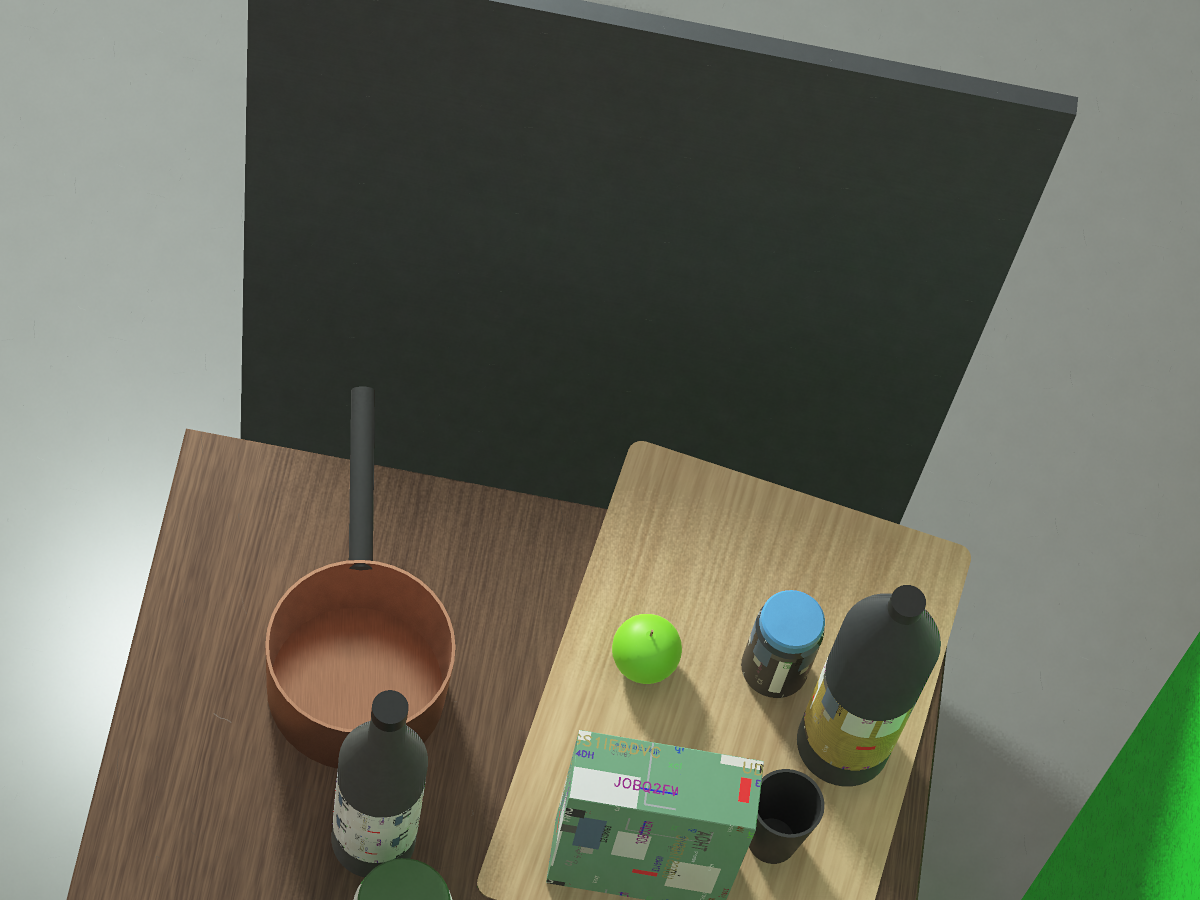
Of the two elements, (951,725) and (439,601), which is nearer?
(439,601)

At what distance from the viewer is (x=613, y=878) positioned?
279.4 cm

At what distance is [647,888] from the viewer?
110.39 inches

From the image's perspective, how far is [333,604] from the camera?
114.83 inches

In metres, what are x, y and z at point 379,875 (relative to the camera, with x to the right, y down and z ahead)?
(-0.190, 0.366, 2.701)

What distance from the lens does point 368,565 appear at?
285.6 centimetres

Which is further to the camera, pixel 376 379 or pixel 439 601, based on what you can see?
pixel 376 379

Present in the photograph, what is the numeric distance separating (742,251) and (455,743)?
617 mm

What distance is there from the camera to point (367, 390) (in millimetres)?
2904

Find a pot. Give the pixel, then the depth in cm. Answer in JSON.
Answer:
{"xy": [356, 630], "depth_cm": 292.1}

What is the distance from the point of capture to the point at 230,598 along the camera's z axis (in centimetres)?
292.7

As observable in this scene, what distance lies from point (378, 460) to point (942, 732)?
795mm

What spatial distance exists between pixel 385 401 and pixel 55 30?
0.989 metres

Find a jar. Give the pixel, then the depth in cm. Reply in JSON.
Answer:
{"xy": [783, 644], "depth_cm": 283.8}

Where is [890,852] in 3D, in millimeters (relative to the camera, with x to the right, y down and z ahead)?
(266, 369, 2880)

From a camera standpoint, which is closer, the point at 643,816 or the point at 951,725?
the point at 643,816

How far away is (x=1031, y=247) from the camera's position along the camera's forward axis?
4257mm

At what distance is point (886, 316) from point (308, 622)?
2.343ft

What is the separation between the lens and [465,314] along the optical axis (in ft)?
11.044
